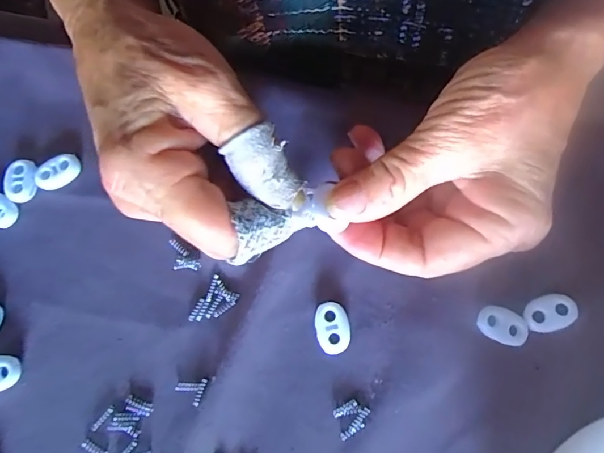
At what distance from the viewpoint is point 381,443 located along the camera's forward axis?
0.203 metres

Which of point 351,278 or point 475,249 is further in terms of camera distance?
point 351,278

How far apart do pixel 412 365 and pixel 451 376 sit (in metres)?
0.018

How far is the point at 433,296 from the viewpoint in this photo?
0.212 metres

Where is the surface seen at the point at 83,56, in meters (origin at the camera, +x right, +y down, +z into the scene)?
(-0.082, -0.064, 0.167)

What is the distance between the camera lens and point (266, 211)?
0.563 ft

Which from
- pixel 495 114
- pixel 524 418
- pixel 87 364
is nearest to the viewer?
pixel 495 114

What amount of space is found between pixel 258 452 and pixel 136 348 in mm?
74

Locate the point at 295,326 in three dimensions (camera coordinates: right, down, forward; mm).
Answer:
(-3, 47, 214)

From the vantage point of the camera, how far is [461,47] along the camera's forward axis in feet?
0.725

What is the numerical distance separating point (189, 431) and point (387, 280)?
0.369ft

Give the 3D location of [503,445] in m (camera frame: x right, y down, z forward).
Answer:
(0.088, 0.095, 0.198)

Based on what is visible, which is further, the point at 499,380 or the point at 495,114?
the point at 499,380

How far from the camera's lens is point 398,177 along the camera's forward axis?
0.545 feet

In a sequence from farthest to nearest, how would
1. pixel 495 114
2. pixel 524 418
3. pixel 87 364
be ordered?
pixel 87 364, pixel 524 418, pixel 495 114

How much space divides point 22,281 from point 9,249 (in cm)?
1.8

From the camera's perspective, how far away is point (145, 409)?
0.701 feet

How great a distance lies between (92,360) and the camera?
0.220 metres

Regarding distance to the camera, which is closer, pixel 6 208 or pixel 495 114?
pixel 495 114

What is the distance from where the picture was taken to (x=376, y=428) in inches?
8.03

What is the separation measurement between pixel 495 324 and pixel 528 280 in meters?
0.028

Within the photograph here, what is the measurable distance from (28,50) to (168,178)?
6.70 inches

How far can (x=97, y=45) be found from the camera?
16.4cm
